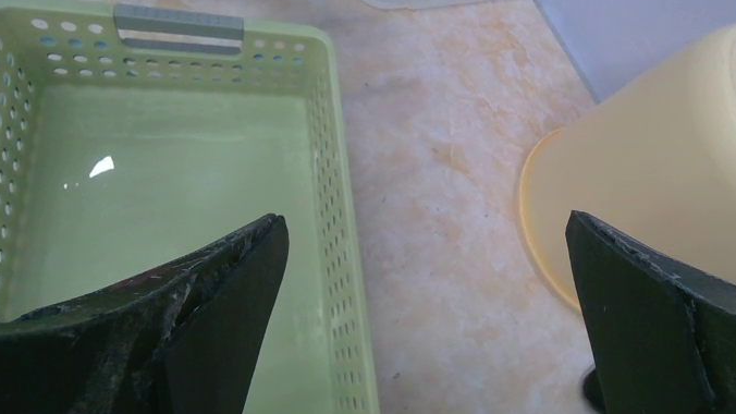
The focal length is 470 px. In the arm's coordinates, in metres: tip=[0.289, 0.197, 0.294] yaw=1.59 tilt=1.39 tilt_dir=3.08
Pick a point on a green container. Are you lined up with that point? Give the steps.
Green container: at (161, 132)
Going straight down, the gripper lands at: (287, 340)
Offset right in the image ≈ -0.129 m
Offset up in the image ≈ 0.160 m
Image right, in the arm's axes = (cos(yaw), sin(yaw)) = (cos(1.59), sin(1.59)) = (-0.019, 1.000)
Image up, in the arm's axes = (-sin(yaw), cos(yaw)) = (-1.000, -0.019)
Move = offset right × image right + offset up × image up = -0.129 × (-0.019, 1.000) + 0.160 × (-1.000, -0.019) = (-0.158, -0.132) m
Goal = tip + move = (0.289, 0.197) + (-0.158, -0.132) = (0.131, 0.065) m
Distance to move = √((-0.158)² + (-0.132)²) = 0.206 m
Lined up (within 0.02 m)? 0.206 ≥ 0.02, so no
